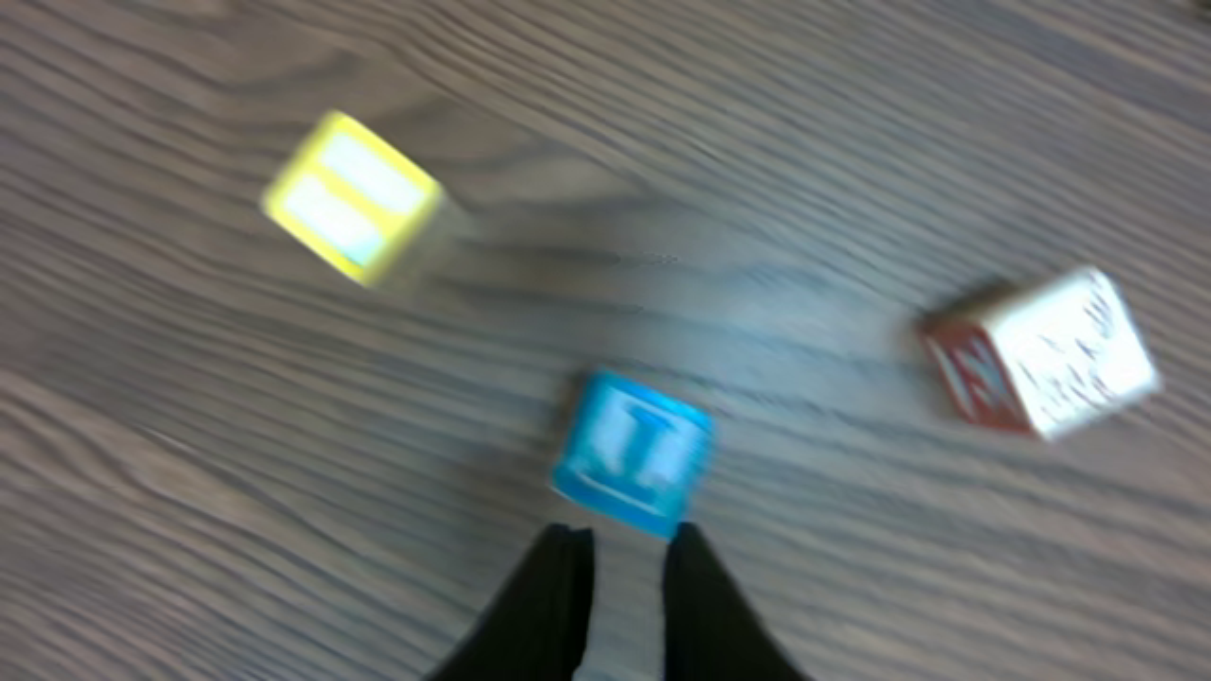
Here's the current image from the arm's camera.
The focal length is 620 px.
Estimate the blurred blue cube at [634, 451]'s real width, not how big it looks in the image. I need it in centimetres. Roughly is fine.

Approximately 3 cm

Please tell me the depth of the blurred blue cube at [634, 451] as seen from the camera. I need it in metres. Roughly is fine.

Approximately 0.14 m

